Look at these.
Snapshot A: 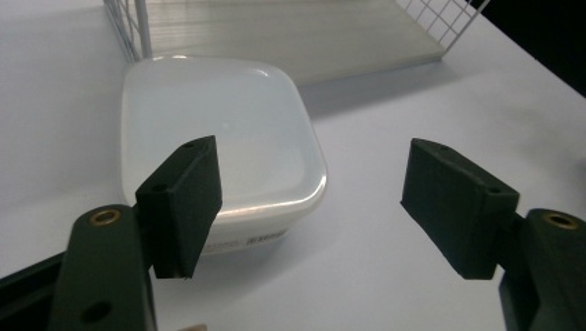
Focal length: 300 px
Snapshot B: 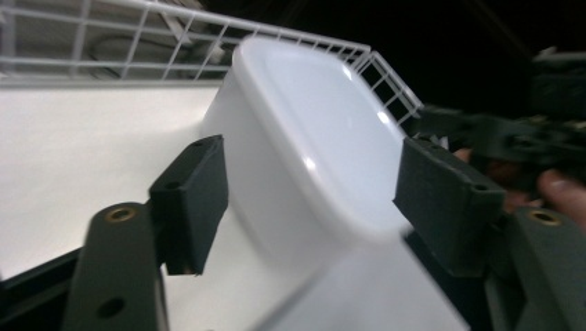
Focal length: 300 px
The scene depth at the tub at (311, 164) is 0.292 m.
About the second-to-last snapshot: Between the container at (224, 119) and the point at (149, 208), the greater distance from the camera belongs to the container at (224, 119).
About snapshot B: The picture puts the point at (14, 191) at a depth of 0.265 m.
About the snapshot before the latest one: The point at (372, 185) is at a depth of 0.268 m.
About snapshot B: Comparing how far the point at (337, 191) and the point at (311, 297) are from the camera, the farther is the point at (311, 297).
